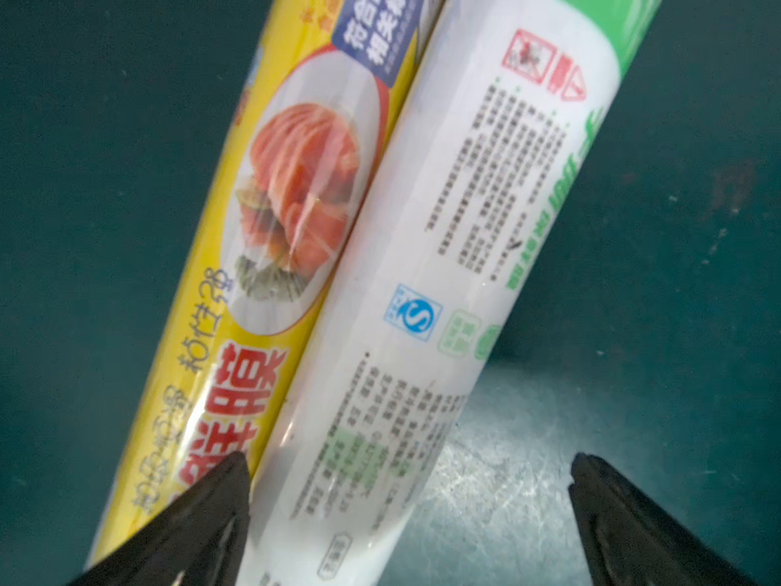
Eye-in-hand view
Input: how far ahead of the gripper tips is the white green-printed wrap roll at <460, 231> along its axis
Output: 0.008 metres
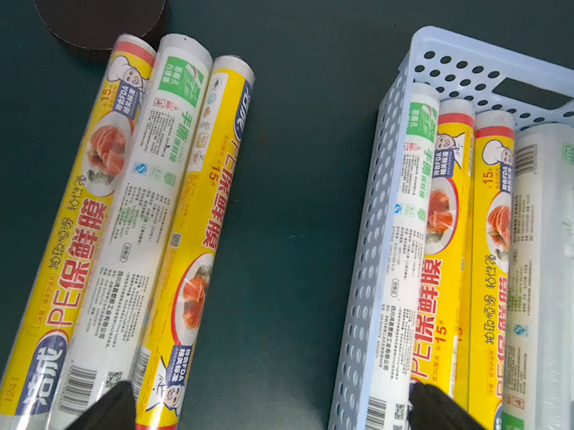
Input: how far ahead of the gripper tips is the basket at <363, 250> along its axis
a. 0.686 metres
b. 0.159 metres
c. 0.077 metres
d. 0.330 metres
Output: b.
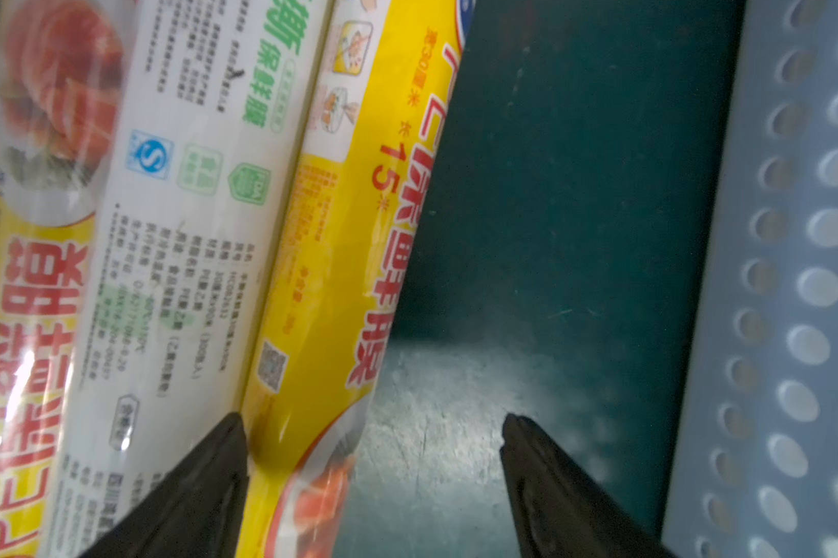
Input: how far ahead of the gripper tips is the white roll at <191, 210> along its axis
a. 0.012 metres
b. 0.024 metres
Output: a.
